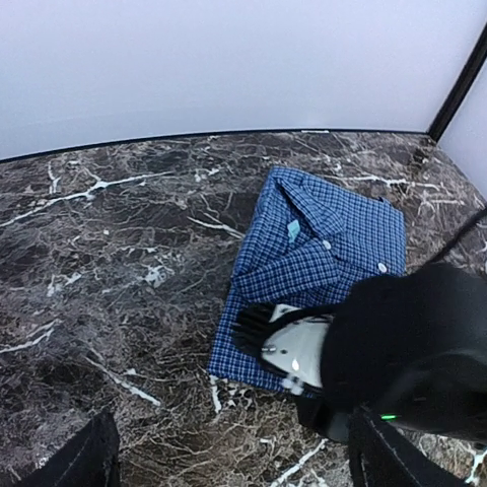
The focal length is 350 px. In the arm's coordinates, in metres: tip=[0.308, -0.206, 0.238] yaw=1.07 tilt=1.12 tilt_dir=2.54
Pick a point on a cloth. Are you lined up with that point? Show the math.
Cloth: pixel (349, 238)
Where the gripper would land, going straight down: (180, 465)
Error right in the image: about 0.183 m
Error up in the image: about 0.245 m
Image right, in the arm's axes = (cos(yaw), sin(yaw)) = (cos(1.07), sin(1.07)) = (0.480, 0.877)
Image up, in the arm's axes = (-sin(yaw), cos(yaw)) = (-0.877, 0.480)
Move = error right * image right + error up * image up = 0.183 * (0.480, 0.877) + 0.245 * (-0.877, 0.480) = (-0.127, 0.278) m
Target = tip + move = (0.308, -0.206) + (-0.127, 0.278) = (0.181, 0.072) m
Length of the move = sqrt((-0.127)^2 + 0.278^2) = 0.306 m
Lined up (within 0.02 m)? 0.306 >= 0.02, so no
